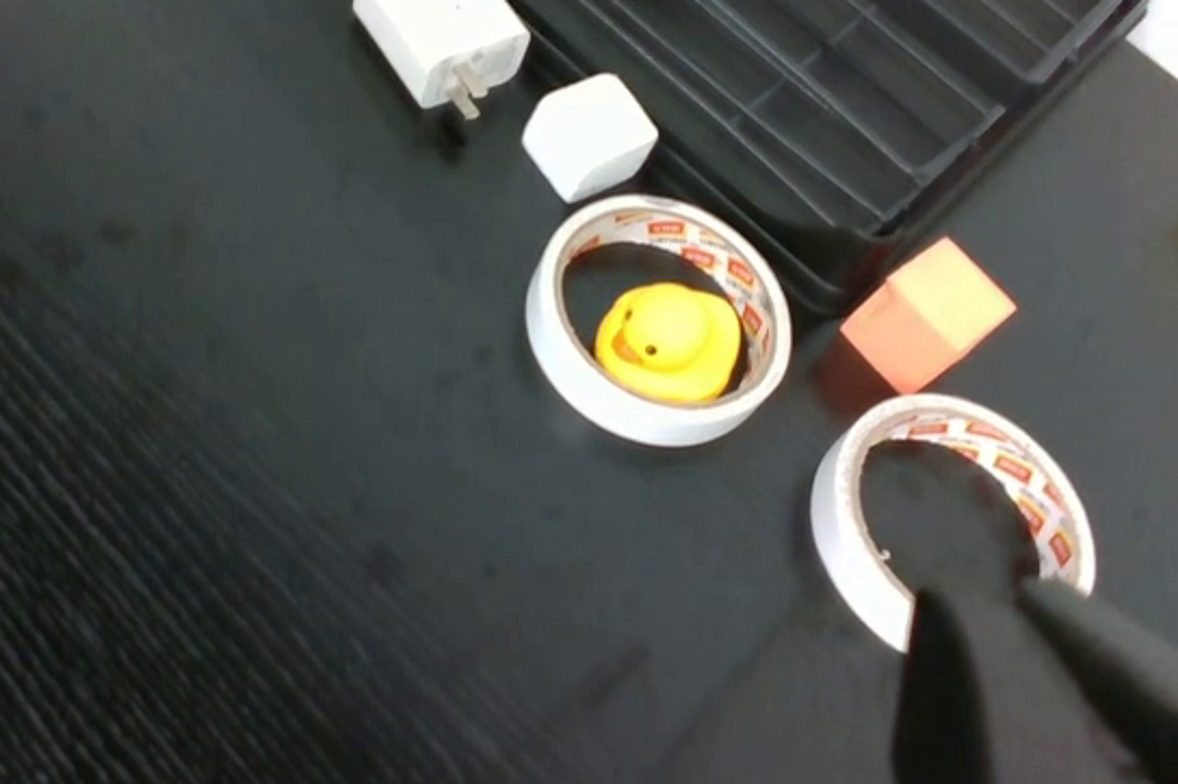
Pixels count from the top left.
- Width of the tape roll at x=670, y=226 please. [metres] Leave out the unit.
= 0.091
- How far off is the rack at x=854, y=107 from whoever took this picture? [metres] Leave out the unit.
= 0.545
